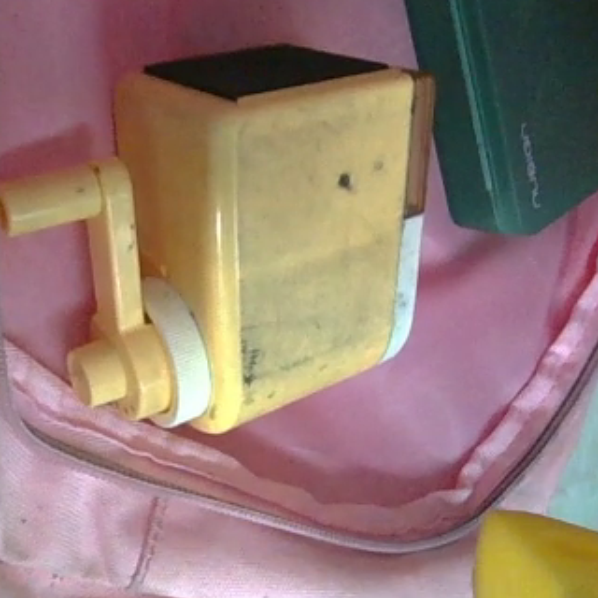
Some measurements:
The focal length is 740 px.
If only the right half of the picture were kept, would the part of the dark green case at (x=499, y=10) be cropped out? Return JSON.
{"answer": "no"}
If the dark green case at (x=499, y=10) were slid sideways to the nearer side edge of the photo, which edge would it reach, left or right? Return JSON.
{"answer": "right"}
